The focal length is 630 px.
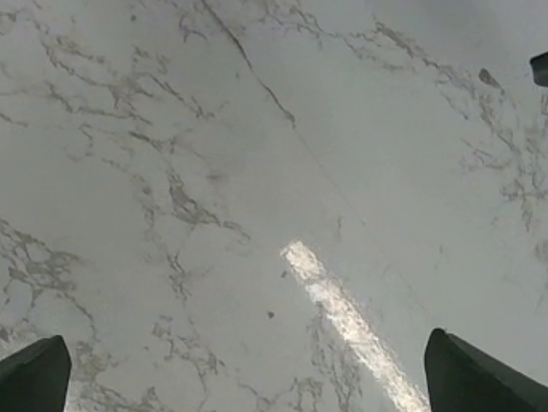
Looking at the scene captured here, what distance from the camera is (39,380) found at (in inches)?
4.93

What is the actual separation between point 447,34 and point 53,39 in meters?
0.214

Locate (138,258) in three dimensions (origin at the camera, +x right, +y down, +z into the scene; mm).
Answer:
(-69, 27, 317)

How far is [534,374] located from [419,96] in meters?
0.177

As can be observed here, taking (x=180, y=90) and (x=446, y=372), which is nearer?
(x=446, y=372)

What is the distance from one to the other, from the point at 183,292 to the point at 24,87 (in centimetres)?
12.8

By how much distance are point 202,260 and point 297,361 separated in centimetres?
7.5

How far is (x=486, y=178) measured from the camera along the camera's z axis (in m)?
0.369

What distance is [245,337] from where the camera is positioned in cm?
32.8

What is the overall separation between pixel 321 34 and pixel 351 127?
0.052 meters

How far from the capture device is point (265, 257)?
13.12 inches

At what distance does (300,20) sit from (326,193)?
93 millimetres

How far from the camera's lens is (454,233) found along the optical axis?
0.362 m

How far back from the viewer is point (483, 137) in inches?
14.58

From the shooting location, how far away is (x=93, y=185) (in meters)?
0.314

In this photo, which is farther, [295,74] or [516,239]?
[516,239]

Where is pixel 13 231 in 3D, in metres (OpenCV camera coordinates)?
(-0.127, 0.013, 0.302)

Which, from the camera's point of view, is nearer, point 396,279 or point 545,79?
point 545,79

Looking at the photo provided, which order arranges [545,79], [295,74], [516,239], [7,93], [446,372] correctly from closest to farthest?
[446,372] < [545,79] < [7,93] < [295,74] < [516,239]

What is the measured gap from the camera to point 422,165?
0.359 meters

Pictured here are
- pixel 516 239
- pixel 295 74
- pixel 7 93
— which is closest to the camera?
pixel 7 93

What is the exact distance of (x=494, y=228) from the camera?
0.369m

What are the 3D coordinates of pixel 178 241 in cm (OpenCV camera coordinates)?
(-4.9, 1.9, 32.2)
